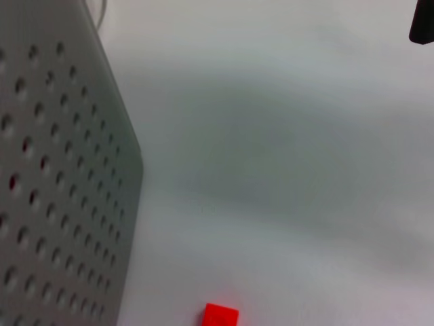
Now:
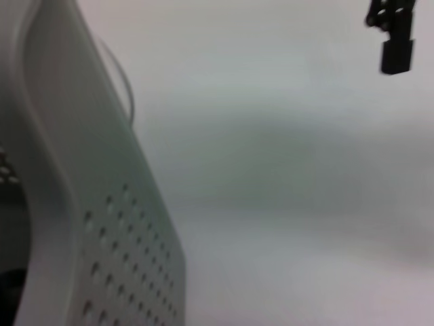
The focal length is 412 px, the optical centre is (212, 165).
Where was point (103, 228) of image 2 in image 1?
[22, 79]
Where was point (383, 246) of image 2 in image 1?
[348, 173]
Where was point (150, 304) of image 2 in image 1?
[87, 191]
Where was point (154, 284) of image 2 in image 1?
[95, 172]
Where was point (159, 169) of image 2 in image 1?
[126, 72]
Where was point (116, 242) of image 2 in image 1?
[41, 105]
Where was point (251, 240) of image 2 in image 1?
[215, 155]
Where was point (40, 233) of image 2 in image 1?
out of view
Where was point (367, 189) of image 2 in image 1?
[343, 116]
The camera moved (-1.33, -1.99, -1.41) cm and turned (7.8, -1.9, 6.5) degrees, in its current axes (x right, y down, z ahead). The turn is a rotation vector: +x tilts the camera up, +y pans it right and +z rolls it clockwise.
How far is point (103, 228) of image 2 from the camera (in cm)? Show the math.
In image 1: (22, 79)
Lens distortion: small
Corrected for the turn = (22, 79) rotated by (-7.8, 1.9, -6.5) degrees = (36, 157)
Shift in y = 157 - 228 = -71 px
Pixels from centre = 157 - 165 = -8 px
Depth = (focal length * move down - pixels from centre * move ahead) / shift = (412 * (-1.99) - (-8) * (-1.41)) / (-71) = (-819.88 - 11.28) / (-71) = -831.16 / (-71) = 11.7 cm
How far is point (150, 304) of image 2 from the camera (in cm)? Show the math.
In image 1: (87, 191)
Lens distortion: small
Corrected for the turn = (87, 191) rotated by (-7.8, 1.9, -6.5) degrees = (106, 261)
Shift in x = 106 - 150 = -44 px
Pixels from centre = 106 - 212 = -106 px
Depth = (focal length * move right - pixels from centre * move ahead) / shift = (412 * (-1.33) - (-106) * (-1.41)) / (-44) = (-547.96 - 149.46) / (-44) = -697.42 / (-44) = 15.9 cm
